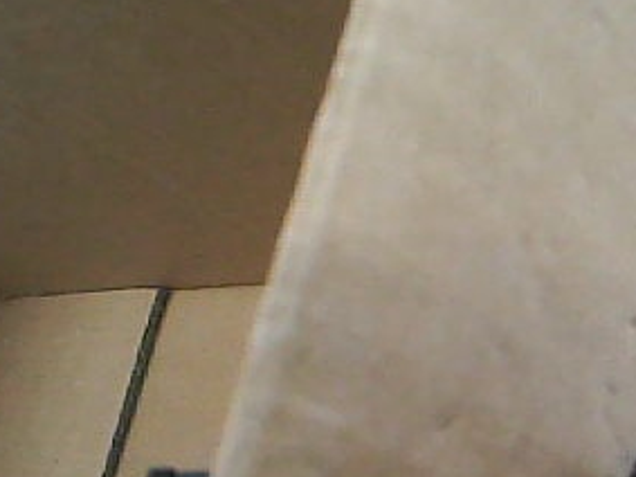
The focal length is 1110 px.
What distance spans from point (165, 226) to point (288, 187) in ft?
0.135

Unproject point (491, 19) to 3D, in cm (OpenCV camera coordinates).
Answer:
(1.4, -1.8, 9.1)

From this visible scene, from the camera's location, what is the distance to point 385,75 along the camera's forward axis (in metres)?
0.083

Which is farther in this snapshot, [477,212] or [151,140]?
[151,140]

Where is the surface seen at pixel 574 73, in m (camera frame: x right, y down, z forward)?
(0.024, -0.015, 0.101)

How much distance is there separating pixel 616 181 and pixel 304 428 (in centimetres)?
4.8

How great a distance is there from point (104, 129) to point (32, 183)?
5.6cm

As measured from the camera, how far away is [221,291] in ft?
1.327

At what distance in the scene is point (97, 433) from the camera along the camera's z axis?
42.1 cm

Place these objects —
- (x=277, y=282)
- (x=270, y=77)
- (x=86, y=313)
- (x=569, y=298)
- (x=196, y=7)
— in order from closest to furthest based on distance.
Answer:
(x=277, y=282), (x=569, y=298), (x=196, y=7), (x=270, y=77), (x=86, y=313)

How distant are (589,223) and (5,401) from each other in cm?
38.3

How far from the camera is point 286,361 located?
74mm

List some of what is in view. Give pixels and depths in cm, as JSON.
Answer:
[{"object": "box", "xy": [616, 136], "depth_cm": 10.7}]

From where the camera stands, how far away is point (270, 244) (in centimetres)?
38.6

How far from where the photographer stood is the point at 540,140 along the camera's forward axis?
9.6 cm

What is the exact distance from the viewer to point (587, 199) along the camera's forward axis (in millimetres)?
103

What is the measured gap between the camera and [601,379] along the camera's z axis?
103 mm

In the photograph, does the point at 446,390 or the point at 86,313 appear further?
the point at 86,313
